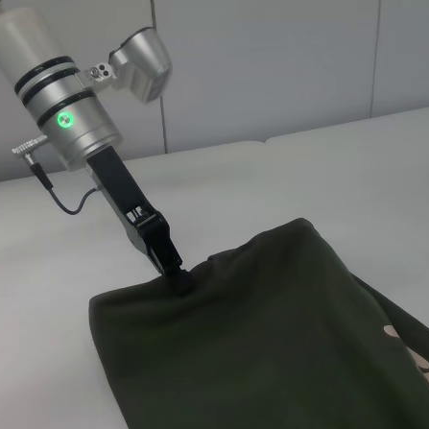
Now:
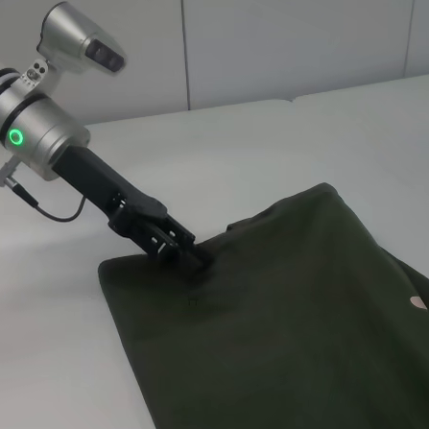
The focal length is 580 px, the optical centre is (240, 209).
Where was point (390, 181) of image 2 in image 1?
[361, 216]
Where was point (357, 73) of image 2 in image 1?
[327, 113]
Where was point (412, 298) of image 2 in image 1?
[385, 327]
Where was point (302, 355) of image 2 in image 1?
[284, 386]
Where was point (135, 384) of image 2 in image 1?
[123, 420]
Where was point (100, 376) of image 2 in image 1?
[88, 414]
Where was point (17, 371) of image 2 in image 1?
[6, 412]
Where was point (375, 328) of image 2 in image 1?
[352, 357]
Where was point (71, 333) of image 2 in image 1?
[58, 372]
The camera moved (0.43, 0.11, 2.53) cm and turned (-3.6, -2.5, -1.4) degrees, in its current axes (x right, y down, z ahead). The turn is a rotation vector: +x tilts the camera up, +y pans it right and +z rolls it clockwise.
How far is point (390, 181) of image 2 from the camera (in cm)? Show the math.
Same point in image 1: (361, 216)
Lens distortion: small
Without the rotation = (361, 216) rotated by (3.6, 2.5, 1.4) degrees = (388, 183)
Parallax in x = 388 − 390 = -2 px, too small to triangulate
Estimated depth ≈ 67.7 cm
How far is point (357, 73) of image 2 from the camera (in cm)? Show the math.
Same point in image 1: (327, 113)
Lens distortion: small
Without the rotation = (327, 113) rotated by (3.6, 2.5, 1.4) degrees = (357, 77)
Parallax in y = 77 − 73 = 4 px, too small to triangulate
Estimated depth ≈ 98.3 cm
